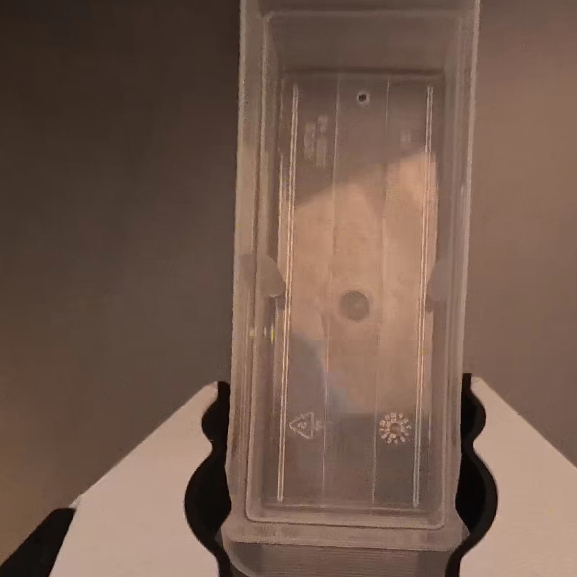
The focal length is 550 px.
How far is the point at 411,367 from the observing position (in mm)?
153

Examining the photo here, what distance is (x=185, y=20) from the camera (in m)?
0.20

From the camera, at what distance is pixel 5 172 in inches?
7.91

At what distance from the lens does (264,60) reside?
0.17 metres

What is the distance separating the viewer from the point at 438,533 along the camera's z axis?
0.419ft

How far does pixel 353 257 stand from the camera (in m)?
0.17

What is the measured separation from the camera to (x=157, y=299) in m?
0.19

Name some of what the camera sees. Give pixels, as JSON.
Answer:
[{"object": "clear plastic drawer", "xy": [353, 238]}]
